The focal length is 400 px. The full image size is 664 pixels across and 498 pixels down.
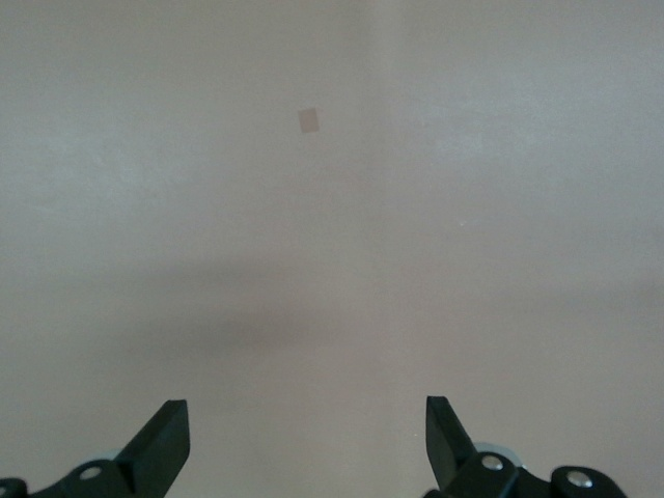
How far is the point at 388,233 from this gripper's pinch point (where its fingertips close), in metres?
0.40

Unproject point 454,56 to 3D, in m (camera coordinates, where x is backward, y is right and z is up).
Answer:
(-0.503, 0.151, 0.248)

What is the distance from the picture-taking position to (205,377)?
0.59 meters

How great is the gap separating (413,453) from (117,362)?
0.46m

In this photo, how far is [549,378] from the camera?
1.866 ft

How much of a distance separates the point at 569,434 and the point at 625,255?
27.0 cm

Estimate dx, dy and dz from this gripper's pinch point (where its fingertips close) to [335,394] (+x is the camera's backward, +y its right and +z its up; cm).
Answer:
(-42.4, 1.1, -14.5)

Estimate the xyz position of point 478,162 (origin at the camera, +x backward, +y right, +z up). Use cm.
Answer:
(-52.4, 18.8, 11.9)

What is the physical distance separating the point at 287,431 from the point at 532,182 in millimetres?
495

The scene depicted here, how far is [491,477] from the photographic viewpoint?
0.10m

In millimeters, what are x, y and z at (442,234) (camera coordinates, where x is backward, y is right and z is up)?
(-542, 145, 25)

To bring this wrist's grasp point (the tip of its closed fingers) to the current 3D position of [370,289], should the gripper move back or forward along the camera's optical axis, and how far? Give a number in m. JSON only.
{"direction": "forward", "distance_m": 0.396}

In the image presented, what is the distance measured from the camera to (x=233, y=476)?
2.031 ft

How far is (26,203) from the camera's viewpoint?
0.56 m

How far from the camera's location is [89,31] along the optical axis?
0.52 metres

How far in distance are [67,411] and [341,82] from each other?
63.1 cm

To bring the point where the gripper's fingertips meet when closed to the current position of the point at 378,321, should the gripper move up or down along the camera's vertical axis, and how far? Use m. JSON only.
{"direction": "down", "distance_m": 0.033}

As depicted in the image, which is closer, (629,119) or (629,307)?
(629,119)

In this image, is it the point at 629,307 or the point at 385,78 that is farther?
the point at 629,307

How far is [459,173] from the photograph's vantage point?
0.53 m

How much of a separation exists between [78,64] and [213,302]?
36.2 centimetres

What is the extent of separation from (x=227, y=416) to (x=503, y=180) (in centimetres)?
51.9

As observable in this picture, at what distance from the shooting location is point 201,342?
58.4cm

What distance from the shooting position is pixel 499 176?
1.726ft
